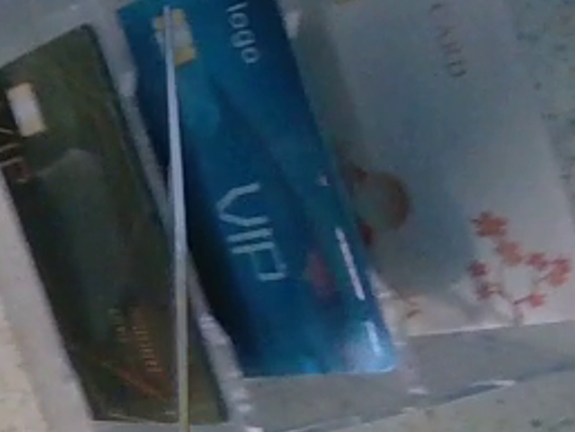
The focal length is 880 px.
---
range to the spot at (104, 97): 17.0 centimetres.
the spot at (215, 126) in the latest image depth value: 17.3 centimetres.
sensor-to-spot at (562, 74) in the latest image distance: 22.9 centimetres.
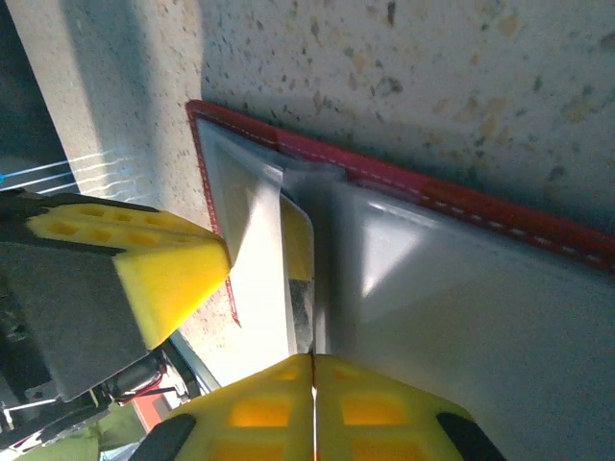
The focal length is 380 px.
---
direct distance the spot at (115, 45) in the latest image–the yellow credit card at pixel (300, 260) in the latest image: 15.9 centimetres.
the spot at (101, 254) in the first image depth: 18.0 centimetres.
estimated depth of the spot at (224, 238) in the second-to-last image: 18.0 centimetres.
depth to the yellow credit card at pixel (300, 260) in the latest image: 9.8 centimetres.
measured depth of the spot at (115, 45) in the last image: 18.2 centimetres.
